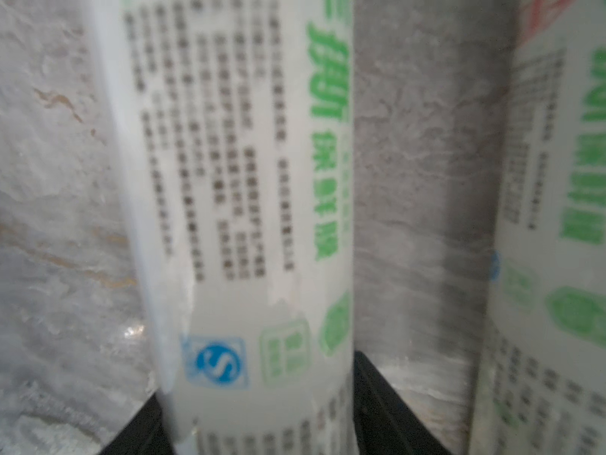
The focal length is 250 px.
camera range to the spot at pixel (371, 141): 8.0 centimetres
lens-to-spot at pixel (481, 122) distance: 8.0 centimetres
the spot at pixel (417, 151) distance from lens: 8.2 centimetres
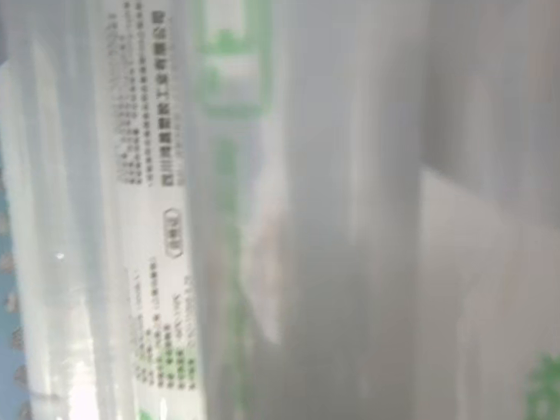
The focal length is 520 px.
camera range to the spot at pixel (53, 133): 17.9 centimetres
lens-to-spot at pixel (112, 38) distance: 16.7 centimetres
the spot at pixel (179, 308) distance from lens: 16.7 centimetres
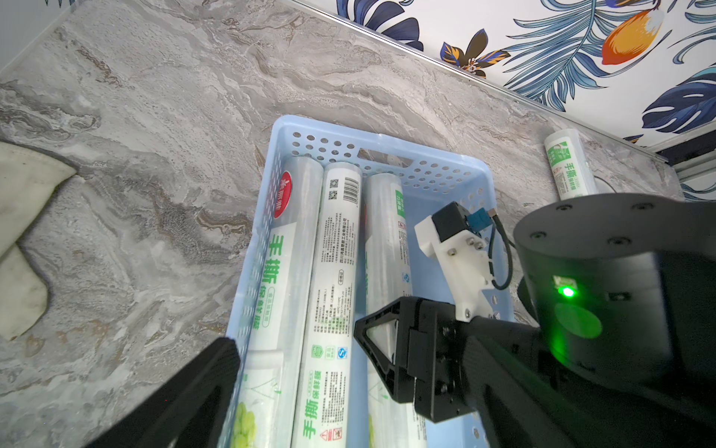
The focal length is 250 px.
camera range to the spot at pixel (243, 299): 18.9 centimetres
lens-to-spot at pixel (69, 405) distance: 20.3 centimetres
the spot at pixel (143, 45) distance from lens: 33.1 centimetres
